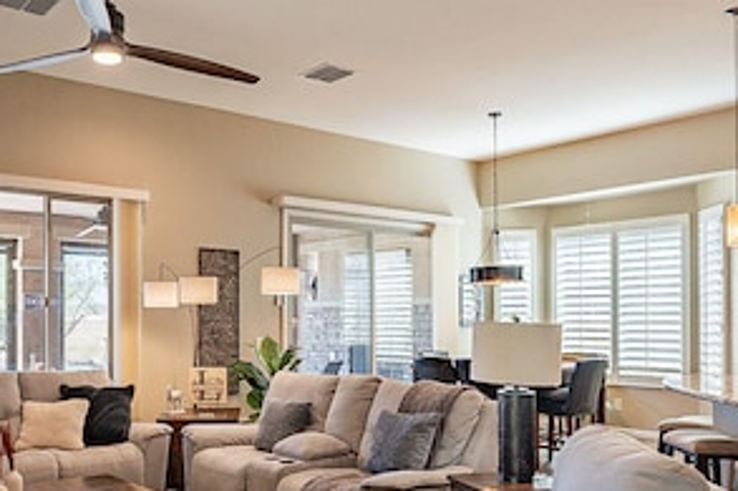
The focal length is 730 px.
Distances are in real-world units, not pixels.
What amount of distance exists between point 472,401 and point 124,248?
10.6 ft

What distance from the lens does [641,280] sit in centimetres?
841

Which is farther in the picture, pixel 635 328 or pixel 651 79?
pixel 635 328

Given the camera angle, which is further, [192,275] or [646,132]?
[646,132]

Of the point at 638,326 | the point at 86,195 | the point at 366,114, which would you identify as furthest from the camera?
the point at 638,326

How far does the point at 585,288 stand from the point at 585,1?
15.7ft

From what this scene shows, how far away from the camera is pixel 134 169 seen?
5931 millimetres

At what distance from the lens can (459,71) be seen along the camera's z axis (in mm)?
5875

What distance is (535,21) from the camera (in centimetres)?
495

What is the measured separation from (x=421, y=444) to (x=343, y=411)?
78 centimetres

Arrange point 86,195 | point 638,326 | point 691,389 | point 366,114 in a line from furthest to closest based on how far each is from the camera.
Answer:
1. point 638,326
2. point 366,114
3. point 86,195
4. point 691,389

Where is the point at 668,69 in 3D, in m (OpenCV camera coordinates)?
(2.19, -1.29, 6.06)

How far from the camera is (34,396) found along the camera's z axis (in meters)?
4.72

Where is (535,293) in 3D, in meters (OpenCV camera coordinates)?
(1.95, 0.62, 9.28)

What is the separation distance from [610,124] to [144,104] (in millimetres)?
4515

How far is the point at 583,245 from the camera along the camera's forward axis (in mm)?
8968

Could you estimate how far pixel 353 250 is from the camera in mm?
7969

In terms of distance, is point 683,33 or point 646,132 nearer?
point 683,33

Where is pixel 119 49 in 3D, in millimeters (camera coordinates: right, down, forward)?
(-1132, -878, 3215)

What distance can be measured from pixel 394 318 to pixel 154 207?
10.5 ft

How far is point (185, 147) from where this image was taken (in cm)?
631

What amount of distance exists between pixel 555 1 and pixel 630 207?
447 centimetres

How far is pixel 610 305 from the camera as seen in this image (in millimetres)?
8657
